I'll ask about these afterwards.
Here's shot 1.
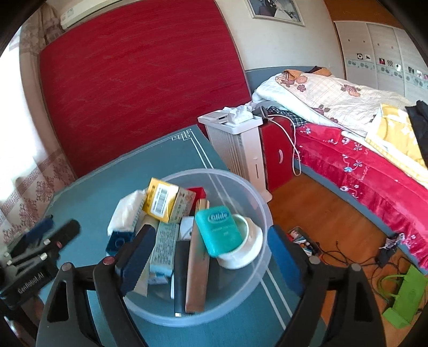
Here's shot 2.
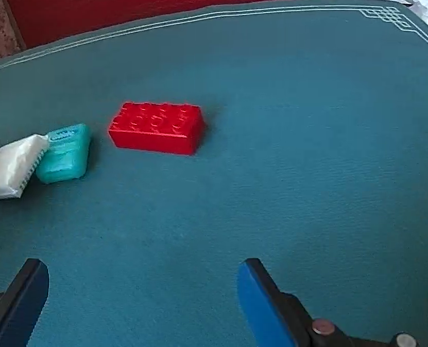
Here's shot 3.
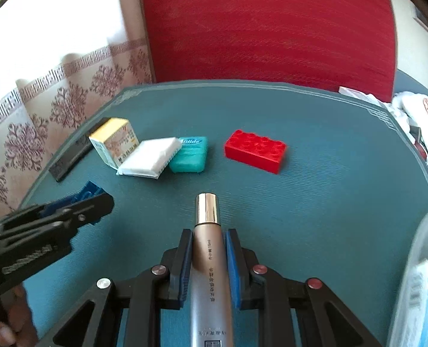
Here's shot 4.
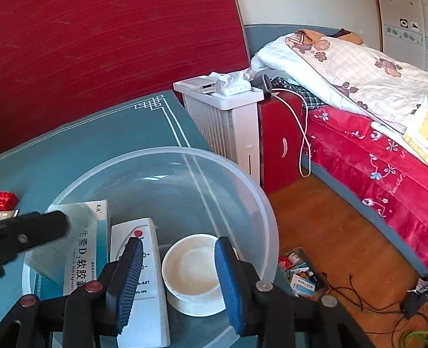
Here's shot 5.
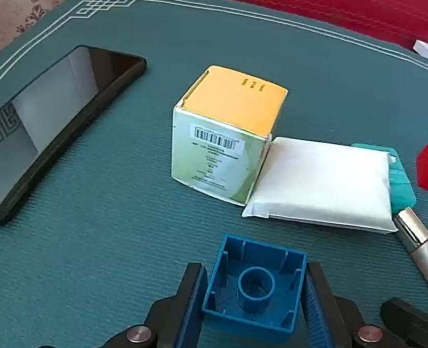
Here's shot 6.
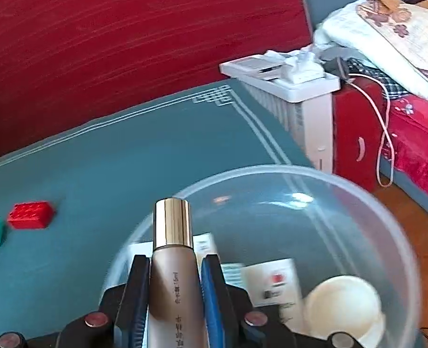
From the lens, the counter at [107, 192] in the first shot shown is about 39.0 cm away.
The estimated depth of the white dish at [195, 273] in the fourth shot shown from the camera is 15.0 cm.
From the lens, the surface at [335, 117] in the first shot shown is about 80.6 cm away.
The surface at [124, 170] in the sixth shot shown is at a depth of 38.8 cm.
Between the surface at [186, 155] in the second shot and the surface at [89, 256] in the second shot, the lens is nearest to the surface at [89, 256] in the second shot.
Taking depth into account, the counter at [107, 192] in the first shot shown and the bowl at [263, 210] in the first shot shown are 40.4 cm apart.
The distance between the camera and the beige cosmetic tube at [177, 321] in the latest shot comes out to 9.2 cm.
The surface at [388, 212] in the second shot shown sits 16.7 cm from the camera.
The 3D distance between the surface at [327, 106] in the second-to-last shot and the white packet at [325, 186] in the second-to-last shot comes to 11.5 cm.
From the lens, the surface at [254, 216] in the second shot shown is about 17.8 cm away.
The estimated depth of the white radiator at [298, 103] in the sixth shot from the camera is 83.1 cm.
